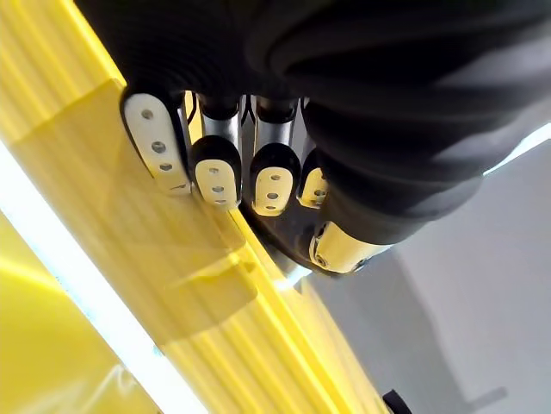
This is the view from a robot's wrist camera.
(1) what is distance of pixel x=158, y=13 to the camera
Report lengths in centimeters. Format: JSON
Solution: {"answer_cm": 6}
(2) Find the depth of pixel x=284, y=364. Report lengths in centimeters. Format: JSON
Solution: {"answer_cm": 10}
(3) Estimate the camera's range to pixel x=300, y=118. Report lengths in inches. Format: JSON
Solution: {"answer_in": 5}
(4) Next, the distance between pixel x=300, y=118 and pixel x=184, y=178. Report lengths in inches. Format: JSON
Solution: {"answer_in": 3}
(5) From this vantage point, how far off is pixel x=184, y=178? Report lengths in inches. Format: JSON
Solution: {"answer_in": 3}
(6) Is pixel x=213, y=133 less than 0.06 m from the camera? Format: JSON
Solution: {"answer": false}
